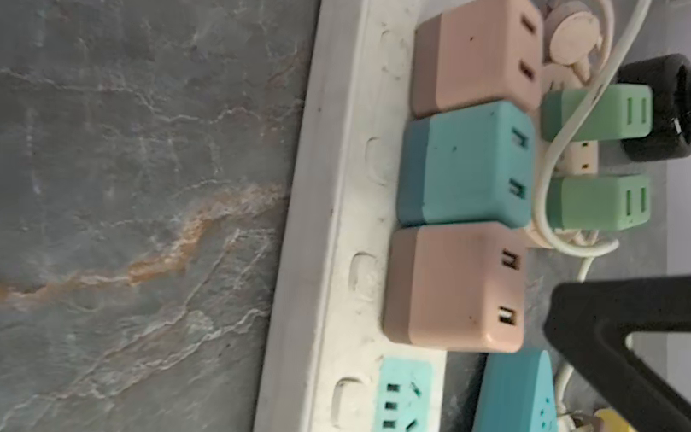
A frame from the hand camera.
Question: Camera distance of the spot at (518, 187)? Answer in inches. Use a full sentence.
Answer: Along the camera's viewing axis, the spot at (518, 187) is 8.0in out.

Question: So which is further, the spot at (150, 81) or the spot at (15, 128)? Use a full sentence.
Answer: Given the spot at (150, 81) and the spot at (15, 128), the farther one from the lens is the spot at (150, 81).

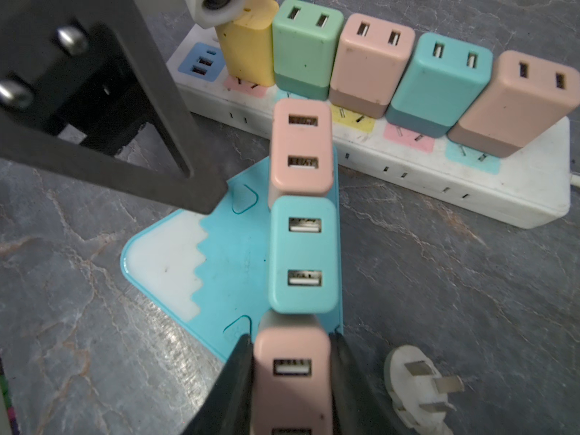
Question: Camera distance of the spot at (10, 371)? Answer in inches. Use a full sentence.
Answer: Along the camera's viewing axis, the spot at (10, 371) is 6.0in out.

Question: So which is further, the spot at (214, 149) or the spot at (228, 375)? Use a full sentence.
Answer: Given the spot at (214, 149) and the spot at (228, 375), the farther one from the lens is the spot at (214, 149).

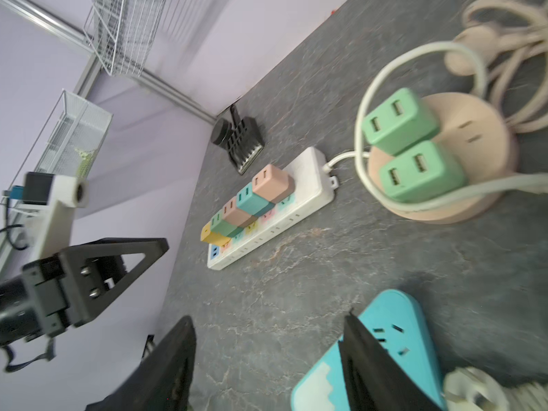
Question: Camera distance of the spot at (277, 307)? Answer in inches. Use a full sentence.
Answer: Along the camera's viewing axis, the spot at (277, 307) is 12.6in out.

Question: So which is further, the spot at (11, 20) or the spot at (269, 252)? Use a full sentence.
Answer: Given the spot at (11, 20) and the spot at (269, 252), the farther one from the lens is the spot at (11, 20).

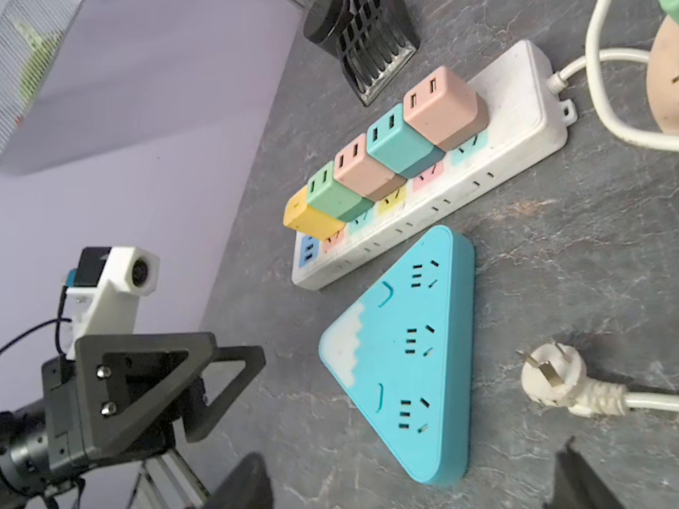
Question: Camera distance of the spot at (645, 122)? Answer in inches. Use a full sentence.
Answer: Along the camera's viewing axis, the spot at (645, 122) is 9.8in out.

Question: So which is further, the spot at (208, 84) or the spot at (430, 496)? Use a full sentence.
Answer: Given the spot at (208, 84) and the spot at (430, 496), the farther one from the lens is the spot at (208, 84).

